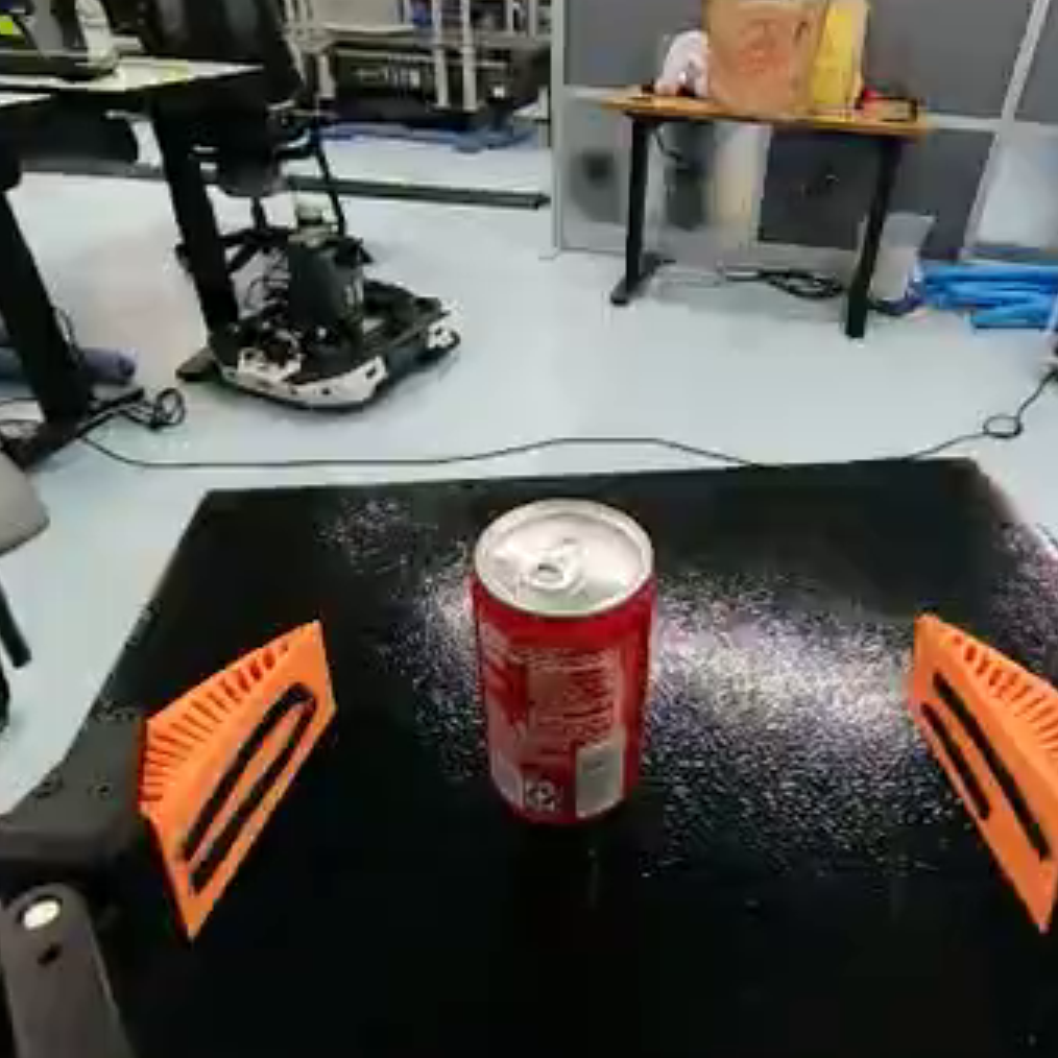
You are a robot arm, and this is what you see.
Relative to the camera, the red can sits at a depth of 22.8 centimeters.
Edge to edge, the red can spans 5.2 centimeters.
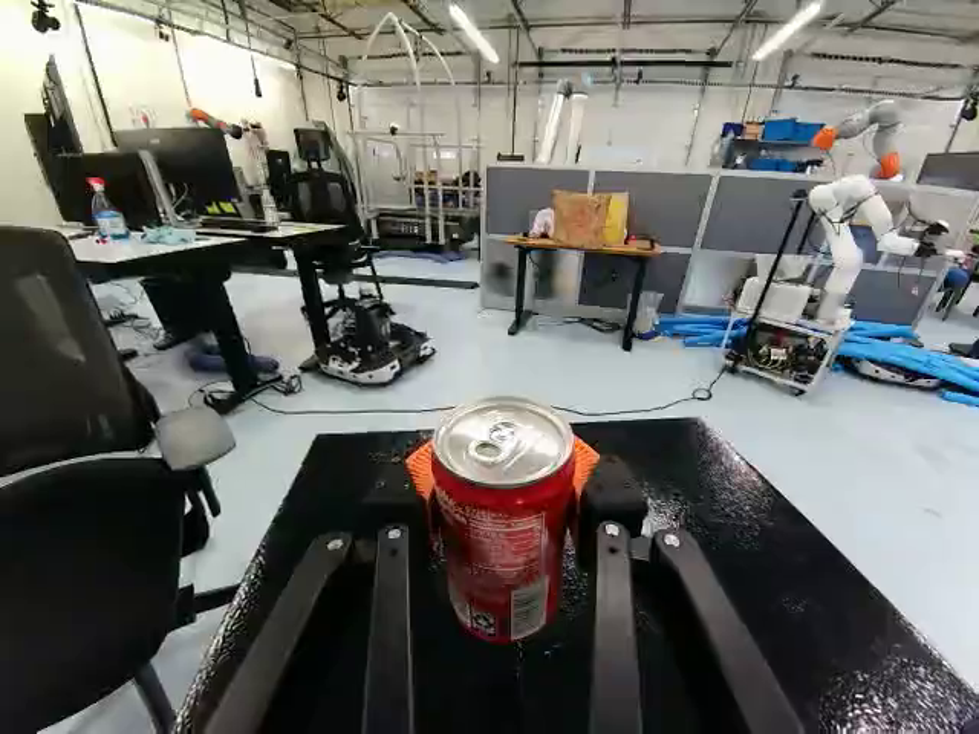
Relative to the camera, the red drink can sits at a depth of 13.6 centimeters.
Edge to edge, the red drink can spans 4.7 centimeters.
